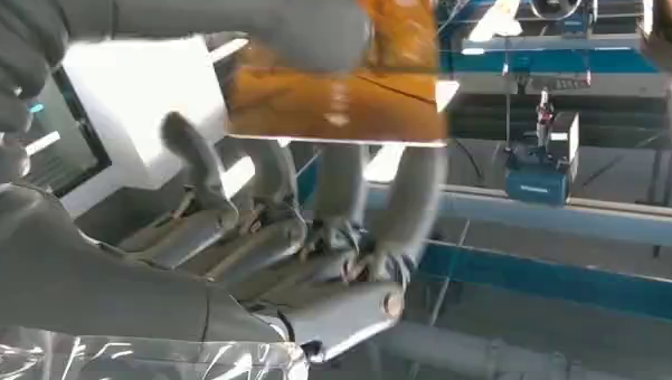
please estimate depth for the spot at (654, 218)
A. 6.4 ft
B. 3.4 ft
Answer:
A.
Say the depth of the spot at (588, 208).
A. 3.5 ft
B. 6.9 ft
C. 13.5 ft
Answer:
B.
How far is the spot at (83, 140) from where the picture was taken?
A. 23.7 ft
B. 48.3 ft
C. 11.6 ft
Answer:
C.
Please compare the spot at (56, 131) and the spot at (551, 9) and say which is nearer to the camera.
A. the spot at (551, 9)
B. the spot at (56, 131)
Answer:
A.
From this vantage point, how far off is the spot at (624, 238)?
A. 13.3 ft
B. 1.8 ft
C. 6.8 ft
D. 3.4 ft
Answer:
C.
